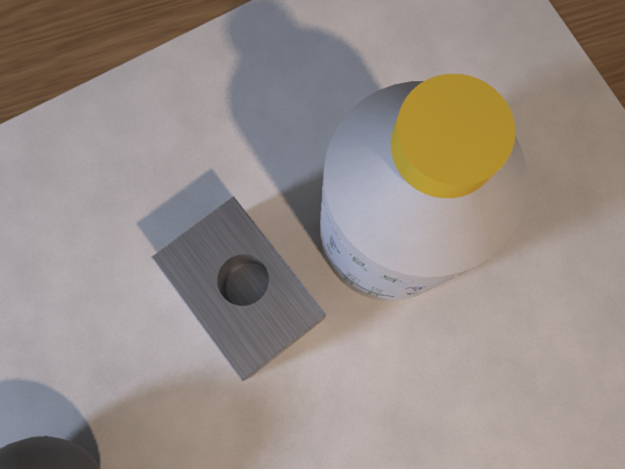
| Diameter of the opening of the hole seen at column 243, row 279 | 2 centimetres |
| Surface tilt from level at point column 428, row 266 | 53° |
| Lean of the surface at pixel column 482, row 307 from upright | 90° |
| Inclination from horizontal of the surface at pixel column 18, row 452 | 62° |
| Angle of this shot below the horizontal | 79° |
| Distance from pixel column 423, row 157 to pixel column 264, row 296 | 12 centimetres |
